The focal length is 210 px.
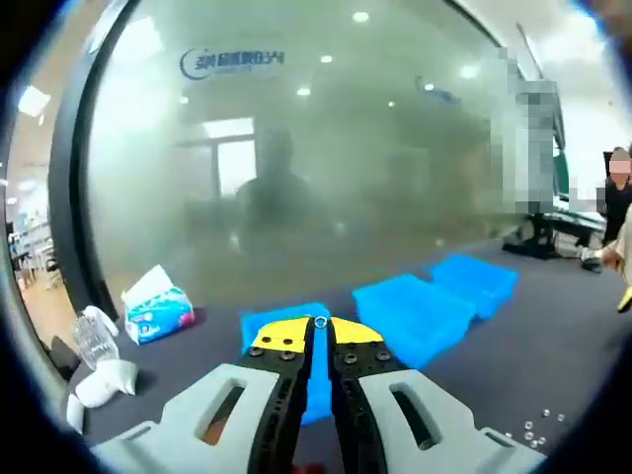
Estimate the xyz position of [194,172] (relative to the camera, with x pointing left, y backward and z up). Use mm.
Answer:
(246, -334, 107)

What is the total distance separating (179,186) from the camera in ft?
1.075

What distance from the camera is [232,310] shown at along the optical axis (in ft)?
1.193

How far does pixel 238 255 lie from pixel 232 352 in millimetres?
194

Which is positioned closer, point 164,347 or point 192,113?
point 164,347

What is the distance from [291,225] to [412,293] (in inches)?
10.27

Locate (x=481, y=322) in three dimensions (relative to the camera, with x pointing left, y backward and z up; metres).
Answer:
(-0.256, -0.243, -0.152)

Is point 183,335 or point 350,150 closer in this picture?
point 183,335

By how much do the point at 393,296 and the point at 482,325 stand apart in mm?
166

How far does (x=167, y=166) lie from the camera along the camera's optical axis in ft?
1.022

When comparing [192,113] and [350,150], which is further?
[350,150]

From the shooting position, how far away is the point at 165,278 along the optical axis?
0.937 feet

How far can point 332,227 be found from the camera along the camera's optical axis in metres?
0.448

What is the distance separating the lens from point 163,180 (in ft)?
1.028

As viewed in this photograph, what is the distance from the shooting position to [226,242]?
378 millimetres

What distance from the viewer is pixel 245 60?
1.047ft

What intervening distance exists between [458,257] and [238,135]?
52.9cm
